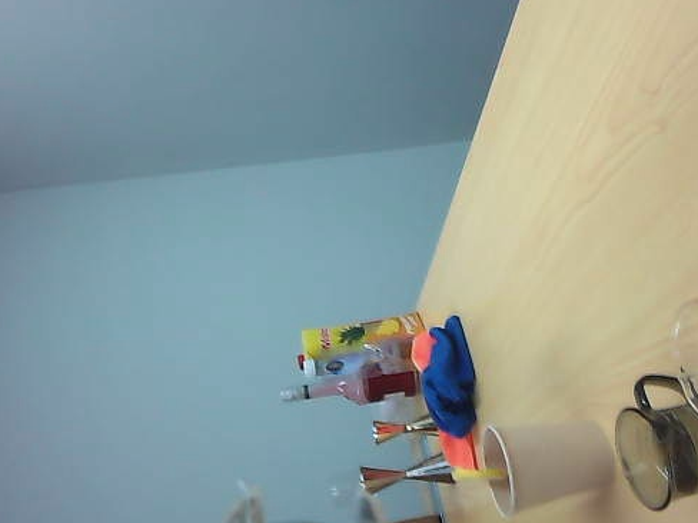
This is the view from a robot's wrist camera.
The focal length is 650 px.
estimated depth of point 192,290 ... 2430 mm
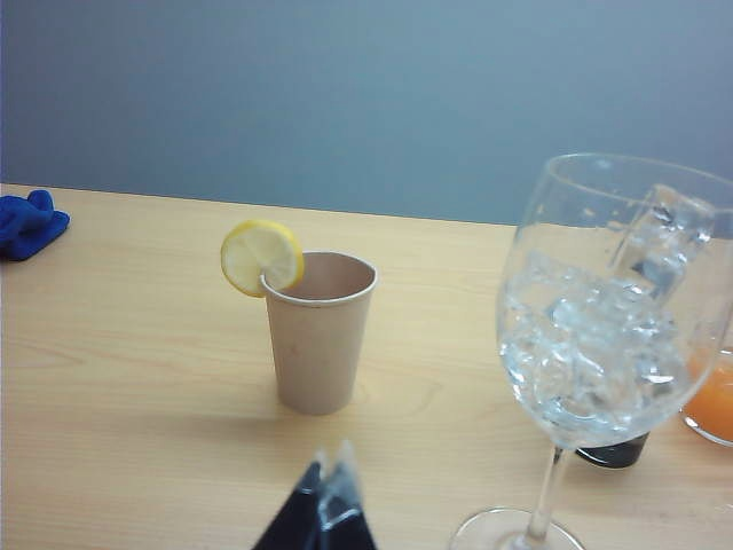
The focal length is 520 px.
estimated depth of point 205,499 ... 286 mm
